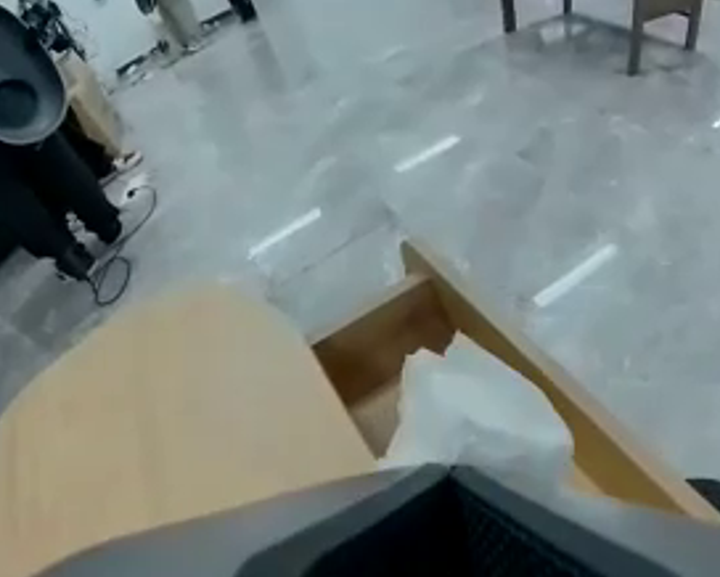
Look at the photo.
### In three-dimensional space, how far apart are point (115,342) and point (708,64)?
Roughly 1.94 m in a straight line.

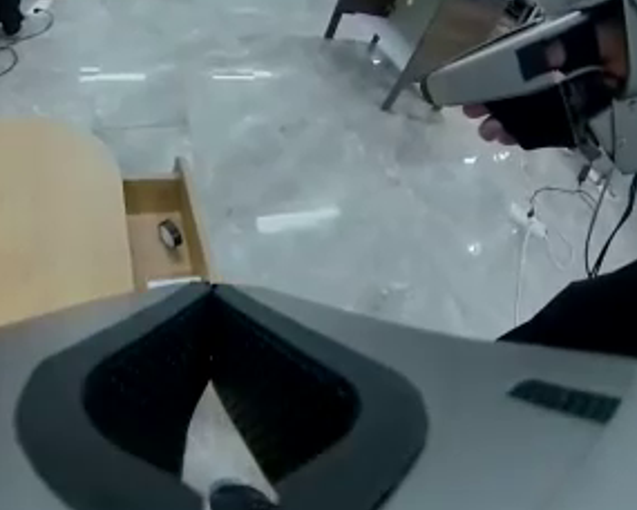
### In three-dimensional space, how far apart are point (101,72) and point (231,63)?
Roughly 0.68 m in a straight line.

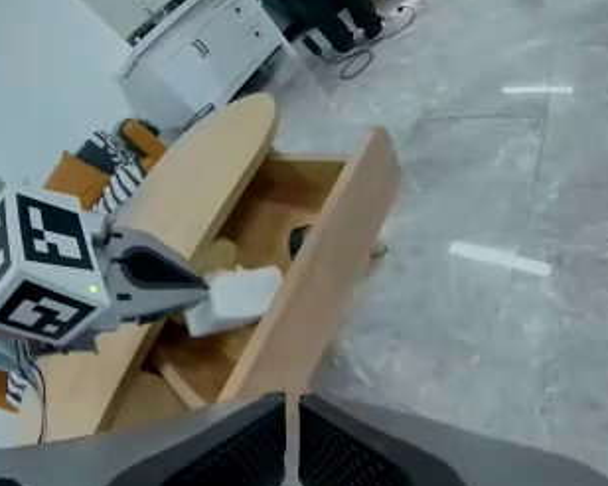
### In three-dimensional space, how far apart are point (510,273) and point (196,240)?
Roughly 0.57 m in a straight line.

